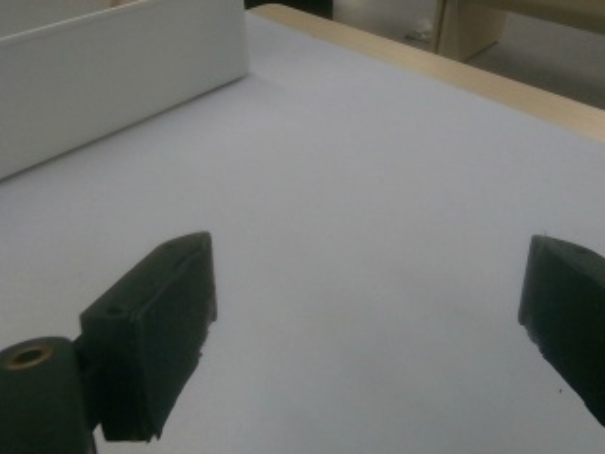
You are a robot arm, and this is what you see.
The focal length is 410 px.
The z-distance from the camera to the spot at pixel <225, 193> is 30.3 centimetres.
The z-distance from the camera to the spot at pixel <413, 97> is 38.5 centimetres.
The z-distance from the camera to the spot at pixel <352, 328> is 22.0 centimetres.
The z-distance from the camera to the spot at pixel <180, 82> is 38.0 centimetres.
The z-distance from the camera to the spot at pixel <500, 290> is 22.8 centimetres.
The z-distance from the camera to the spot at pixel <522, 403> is 18.4 centimetres.
